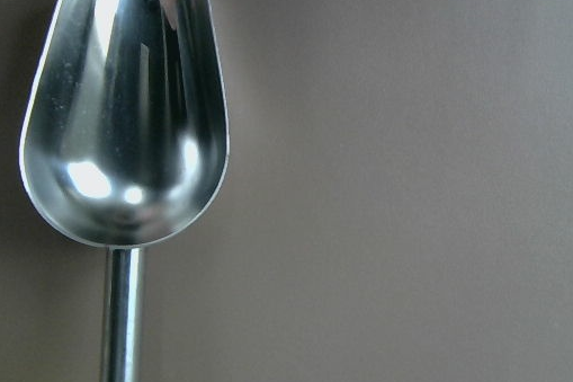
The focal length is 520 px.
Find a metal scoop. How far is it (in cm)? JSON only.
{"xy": [123, 142], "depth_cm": 27.2}
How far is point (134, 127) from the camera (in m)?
0.273
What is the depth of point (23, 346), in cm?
29.6
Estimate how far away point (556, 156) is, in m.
0.311
